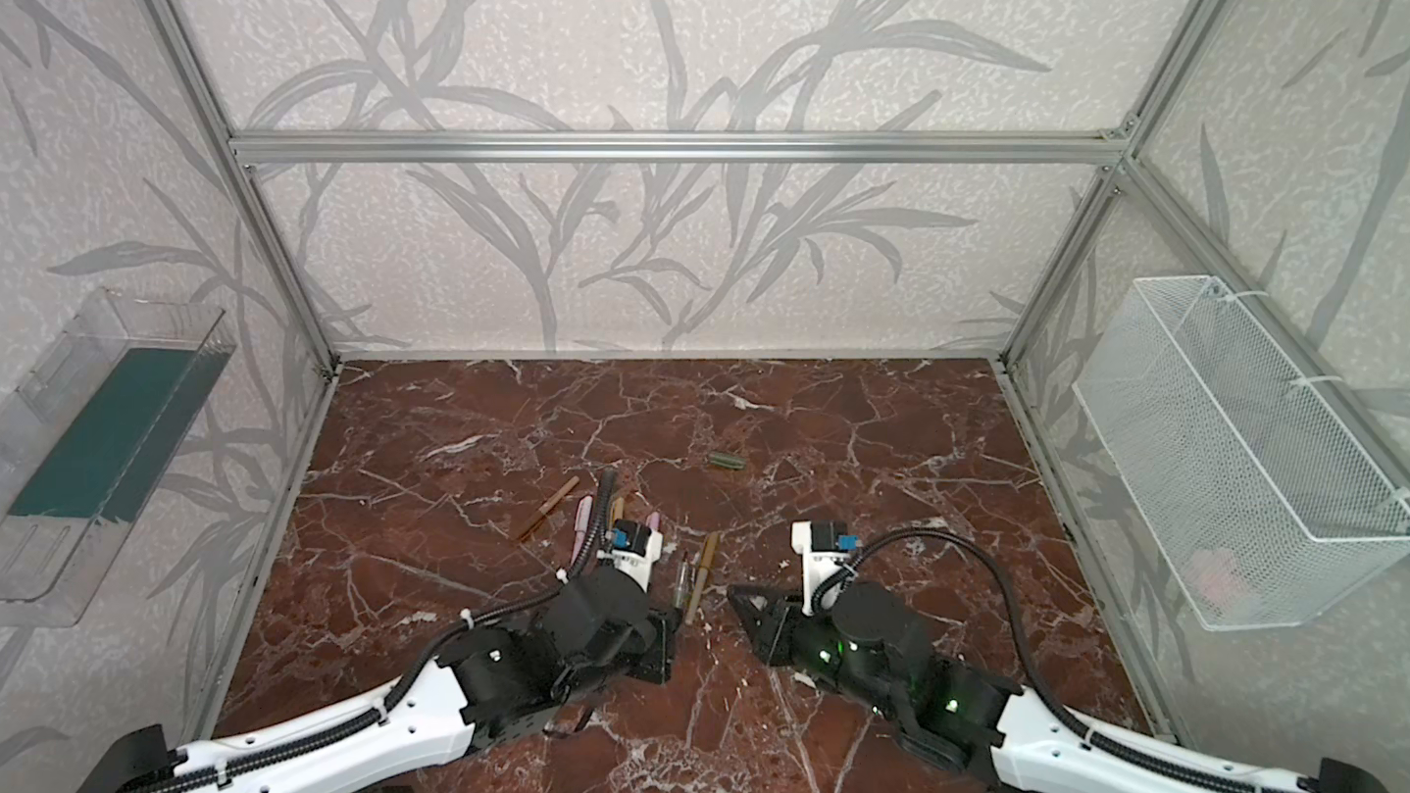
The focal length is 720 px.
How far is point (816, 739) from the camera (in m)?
0.84
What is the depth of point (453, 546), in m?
1.01
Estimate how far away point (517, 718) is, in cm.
55.1
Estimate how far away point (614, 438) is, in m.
1.14
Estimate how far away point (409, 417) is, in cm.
115.8
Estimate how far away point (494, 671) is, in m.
0.55
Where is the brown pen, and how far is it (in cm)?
(569, 485), 107.1 cm
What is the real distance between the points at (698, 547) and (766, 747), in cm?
27.0
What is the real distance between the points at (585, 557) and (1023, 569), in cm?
70.7
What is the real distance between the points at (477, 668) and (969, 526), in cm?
76.4
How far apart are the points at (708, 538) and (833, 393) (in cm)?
36.0
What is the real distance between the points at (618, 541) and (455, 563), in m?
0.41
